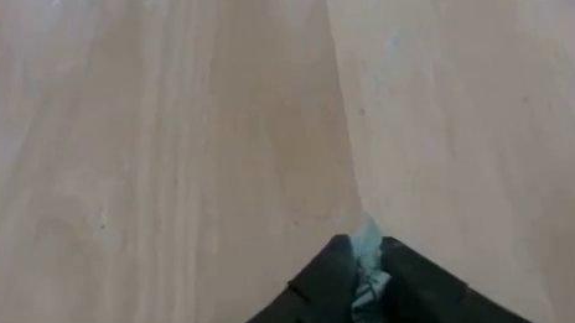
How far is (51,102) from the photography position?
0.473ft

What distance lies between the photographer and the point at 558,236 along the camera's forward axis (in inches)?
4.37

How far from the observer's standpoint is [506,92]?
0.143m

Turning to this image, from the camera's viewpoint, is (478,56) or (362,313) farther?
(478,56)

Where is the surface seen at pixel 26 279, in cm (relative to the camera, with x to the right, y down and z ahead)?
(-6.8, 3.1, 10.9)

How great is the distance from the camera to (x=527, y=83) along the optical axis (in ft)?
0.478

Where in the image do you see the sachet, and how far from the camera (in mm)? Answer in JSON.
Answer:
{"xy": [367, 312], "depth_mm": 92}

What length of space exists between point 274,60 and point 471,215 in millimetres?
90

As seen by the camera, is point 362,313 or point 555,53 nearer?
point 362,313

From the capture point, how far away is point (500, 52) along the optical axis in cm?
15.5

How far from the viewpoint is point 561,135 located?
0.132m

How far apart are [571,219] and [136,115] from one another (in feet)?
0.472

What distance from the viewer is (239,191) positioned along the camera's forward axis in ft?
0.403

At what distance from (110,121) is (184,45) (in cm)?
4.2

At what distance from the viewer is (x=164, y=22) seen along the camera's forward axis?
16.7 centimetres

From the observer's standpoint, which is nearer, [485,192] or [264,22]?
[485,192]

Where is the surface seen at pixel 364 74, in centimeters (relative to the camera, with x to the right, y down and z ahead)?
(2.9, -3.2, 14.9)

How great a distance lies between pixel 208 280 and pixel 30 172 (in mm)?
67
